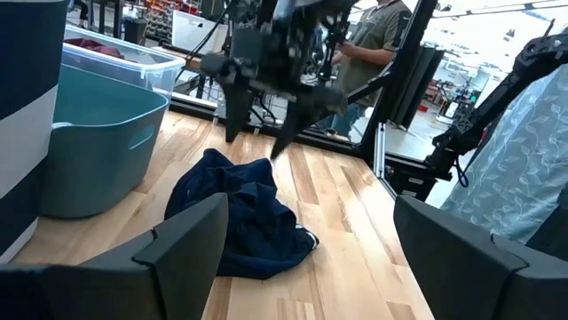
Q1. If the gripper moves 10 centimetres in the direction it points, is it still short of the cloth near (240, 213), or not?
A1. yes

